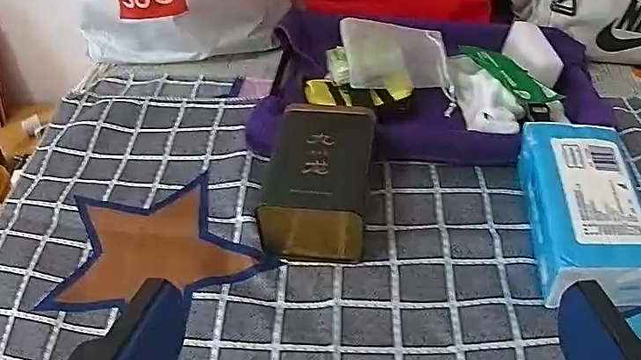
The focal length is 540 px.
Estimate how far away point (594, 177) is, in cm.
41.3
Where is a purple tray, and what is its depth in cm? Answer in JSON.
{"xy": [434, 139], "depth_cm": 48.5}
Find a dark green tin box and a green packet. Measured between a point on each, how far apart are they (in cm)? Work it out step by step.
Dark green tin box: at (317, 183), depth ≈ 39.5 cm
Green packet: at (508, 77), depth ≈ 52.6 cm
Gap in the image plane ≈ 20.0 cm
Depth gap = 52.6 - 39.5 = 13.1 cm
Total distance = √(gap in the image plane² + depth gap²) = √(20.0² + 13.1²) = 23.9 cm
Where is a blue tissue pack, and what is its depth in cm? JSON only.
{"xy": [592, 206], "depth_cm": 39.1}
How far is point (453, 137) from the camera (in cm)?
48.6
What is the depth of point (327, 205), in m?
0.380
